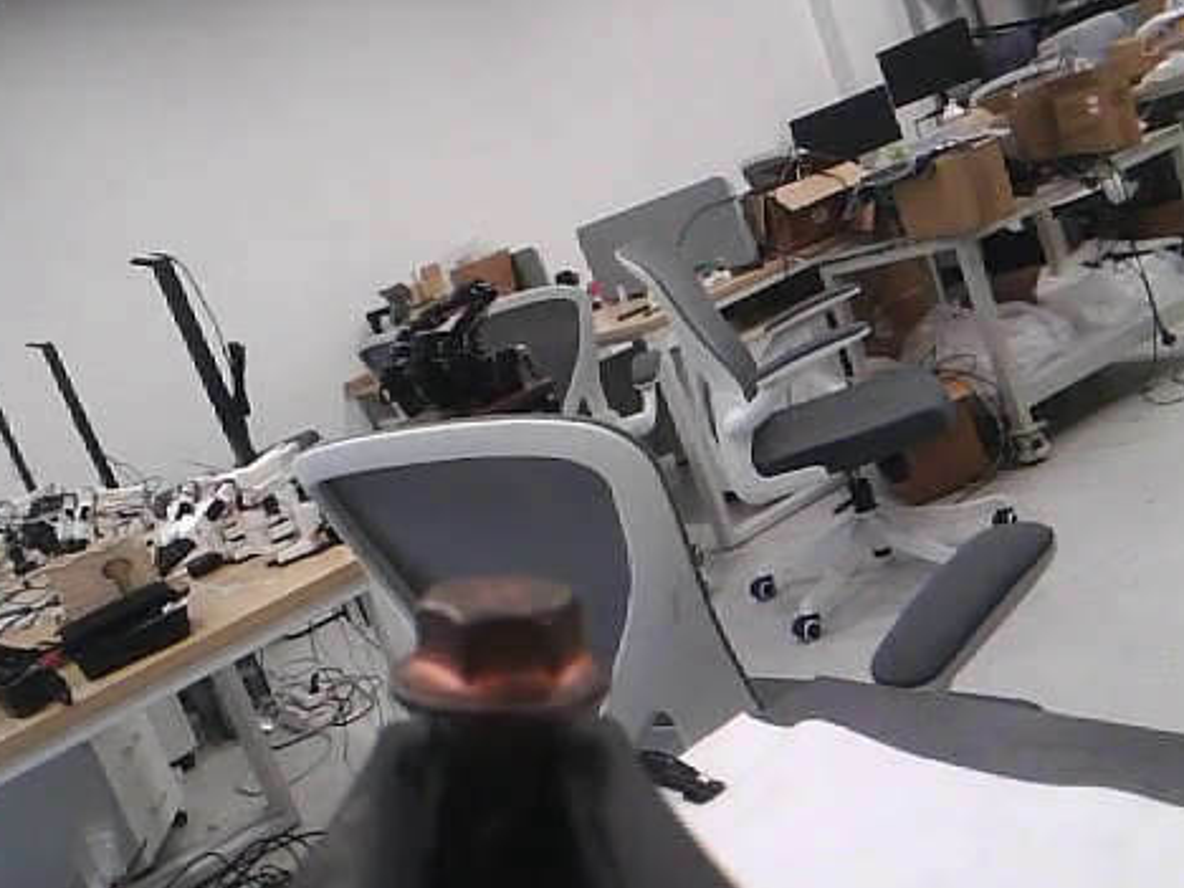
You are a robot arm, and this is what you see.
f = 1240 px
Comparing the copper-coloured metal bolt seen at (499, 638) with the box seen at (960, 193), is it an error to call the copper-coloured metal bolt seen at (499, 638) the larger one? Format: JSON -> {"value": "yes"}
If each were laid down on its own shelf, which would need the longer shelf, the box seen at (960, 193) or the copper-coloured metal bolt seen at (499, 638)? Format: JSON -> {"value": "the box"}
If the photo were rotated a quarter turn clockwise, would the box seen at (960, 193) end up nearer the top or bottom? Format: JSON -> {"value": "bottom"}
